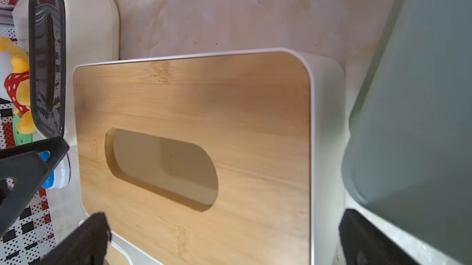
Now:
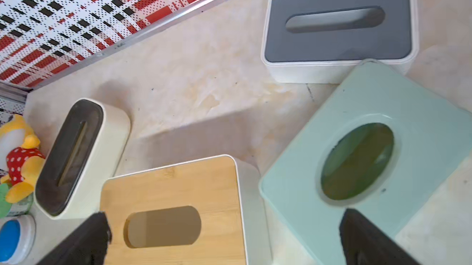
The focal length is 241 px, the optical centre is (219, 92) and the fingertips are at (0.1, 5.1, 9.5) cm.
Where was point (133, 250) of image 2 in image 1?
[120, 181]
